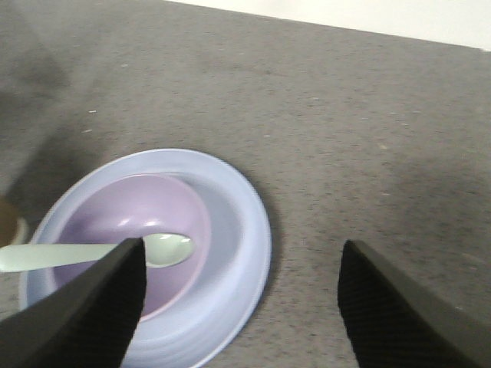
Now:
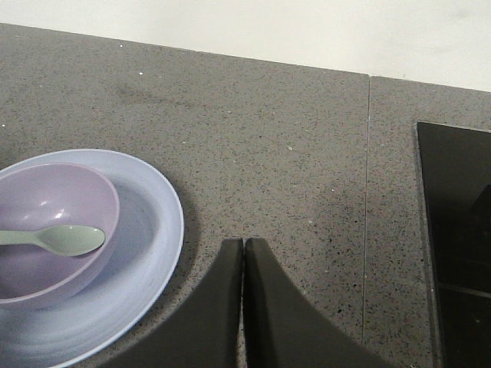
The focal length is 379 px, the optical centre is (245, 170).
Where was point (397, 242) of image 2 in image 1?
out of view
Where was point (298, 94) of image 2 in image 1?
[394, 76]
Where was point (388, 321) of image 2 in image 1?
out of view
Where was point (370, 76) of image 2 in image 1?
[483, 51]
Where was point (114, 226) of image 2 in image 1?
[204, 249]
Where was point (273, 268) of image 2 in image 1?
on the gripper
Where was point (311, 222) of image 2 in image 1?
[402, 240]
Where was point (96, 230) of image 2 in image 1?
[185, 239]
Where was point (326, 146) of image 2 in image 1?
[425, 145]
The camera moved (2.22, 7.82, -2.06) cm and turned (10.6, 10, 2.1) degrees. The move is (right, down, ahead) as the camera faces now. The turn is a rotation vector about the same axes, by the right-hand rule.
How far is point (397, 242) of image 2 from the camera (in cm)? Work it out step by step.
In image 1: out of view, so can't triangulate
Depth by eye ≈ 37.7 cm
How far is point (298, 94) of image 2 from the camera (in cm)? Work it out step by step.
In image 1: (394, 76)
Lens distortion: small
Without the rotation = (394, 76) rotated by (-10.6, -10, -2.1) degrees = (317, 147)
Parallax in y = 147 - 94 = 53 px
Pixels from centre = 147 - 170 = -23 px
Depth = (focal length × move down - pixels from centre × move ahead) / parallax = (379 × 7.82 - (-23) × (-2.06)) / 53 = (2963.78 - 47.38) / 53 = 2916.4 / 53 = 55.0 cm
